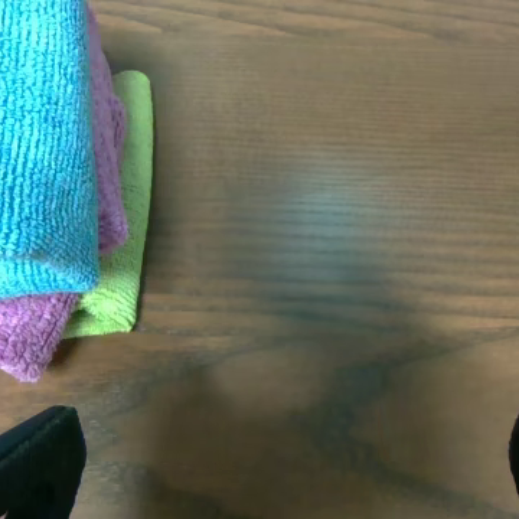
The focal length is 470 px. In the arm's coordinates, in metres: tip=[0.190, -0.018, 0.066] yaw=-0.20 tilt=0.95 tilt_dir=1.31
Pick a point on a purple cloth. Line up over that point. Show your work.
Purple cloth: pixel (2, 333)
Going straight down, the gripper lands at: (266, 462)
Offset right in the image ≈ -0.082 m
Offset up in the image ≈ 0.031 m
Image right, in the arm's axes = (cos(yaw), sin(yaw)) = (cos(-0.20), sin(-0.20)) = (0.980, -0.199)
Image up, in the arm's axes = (-sin(yaw), cos(yaw)) = (0.199, 0.980)
Move = offset right × image right + offset up × image up = -0.082 × (0.980, -0.199) + 0.031 × (0.199, 0.980) = (-0.074, 0.047) m
Goal = tip + move = (0.190, -0.018) + (-0.074, 0.047) = (0.116, 0.029) m
Length of the move = √((-0.074)² + 0.047²) = 0.088 m
Already lined up (within 0.02 m)? 0.088 ≥ 0.02, so no
